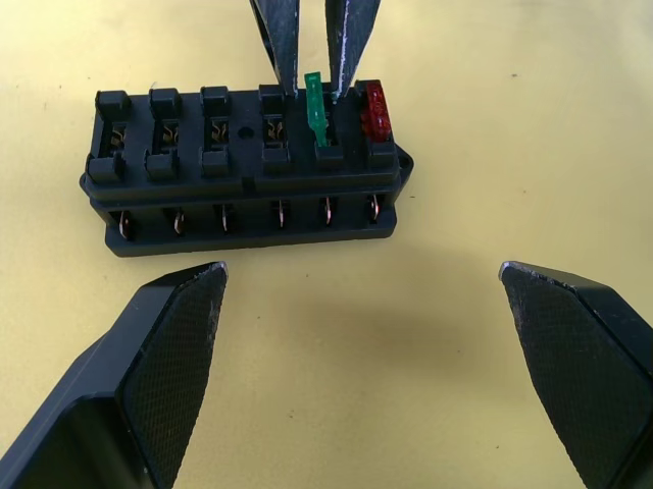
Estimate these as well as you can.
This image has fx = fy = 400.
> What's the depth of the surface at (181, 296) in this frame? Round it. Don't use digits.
seven centimetres
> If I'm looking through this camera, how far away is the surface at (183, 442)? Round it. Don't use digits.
seven centimetres
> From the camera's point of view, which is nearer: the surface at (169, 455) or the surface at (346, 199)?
the surface at (169, 455)
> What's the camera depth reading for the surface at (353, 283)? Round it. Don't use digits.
fourteen centimetres
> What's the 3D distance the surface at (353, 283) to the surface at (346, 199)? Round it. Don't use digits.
three centimetres
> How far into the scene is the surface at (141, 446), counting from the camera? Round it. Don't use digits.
six centimetres
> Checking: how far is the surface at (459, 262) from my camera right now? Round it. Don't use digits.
fourteen centimetres
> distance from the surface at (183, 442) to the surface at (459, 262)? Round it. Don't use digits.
ten centimetres
